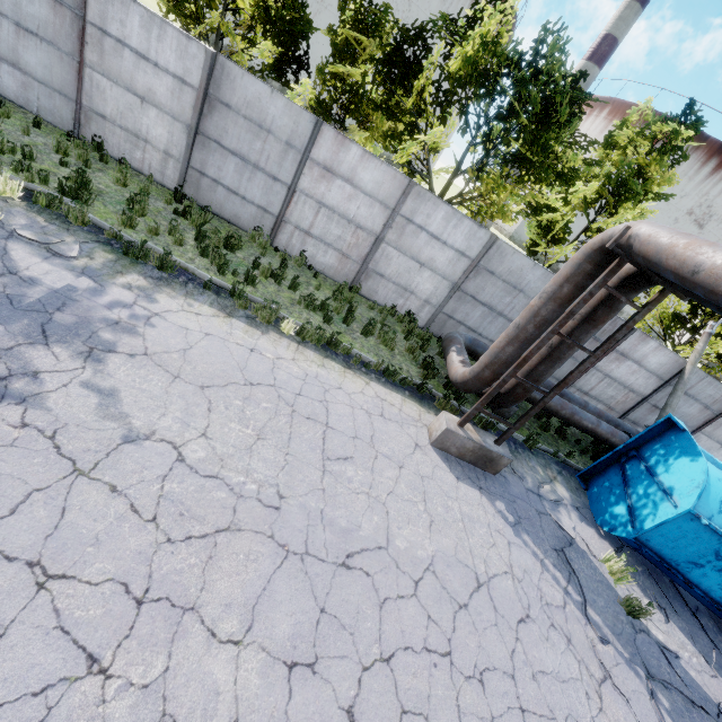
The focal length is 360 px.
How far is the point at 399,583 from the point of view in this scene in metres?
4.96

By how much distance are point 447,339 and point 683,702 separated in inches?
310

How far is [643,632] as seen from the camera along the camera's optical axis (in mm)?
6738

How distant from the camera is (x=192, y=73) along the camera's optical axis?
8.96 meters

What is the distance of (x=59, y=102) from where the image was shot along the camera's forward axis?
9625 mm

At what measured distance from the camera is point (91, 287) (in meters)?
6.17

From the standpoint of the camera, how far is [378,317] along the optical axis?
11445mm

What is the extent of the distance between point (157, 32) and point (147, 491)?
10.5 m

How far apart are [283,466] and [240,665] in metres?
2.37

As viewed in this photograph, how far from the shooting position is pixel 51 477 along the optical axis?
3.83 meters

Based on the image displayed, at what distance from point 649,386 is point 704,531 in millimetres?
7614

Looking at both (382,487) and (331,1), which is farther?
(331,1)

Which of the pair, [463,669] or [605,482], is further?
[605,482]

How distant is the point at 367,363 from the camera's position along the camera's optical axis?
866 cm

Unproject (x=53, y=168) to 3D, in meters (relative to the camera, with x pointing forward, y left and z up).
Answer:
(8.33, 7.09, 4.44)

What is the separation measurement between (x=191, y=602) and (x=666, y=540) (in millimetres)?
9038

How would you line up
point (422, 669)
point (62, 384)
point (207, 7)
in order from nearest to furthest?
point (422, 669)
point (62, 384)
point (207, 7)

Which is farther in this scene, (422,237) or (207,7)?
(207,7)

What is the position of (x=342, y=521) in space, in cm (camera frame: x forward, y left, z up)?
(523, 27, -233)

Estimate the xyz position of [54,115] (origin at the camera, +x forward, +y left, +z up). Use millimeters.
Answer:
(9797, 8312, 6659)

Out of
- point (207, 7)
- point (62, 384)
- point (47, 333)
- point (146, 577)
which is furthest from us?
point (207, 7)

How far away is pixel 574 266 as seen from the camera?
6379mm

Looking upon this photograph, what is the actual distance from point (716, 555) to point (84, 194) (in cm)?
1496
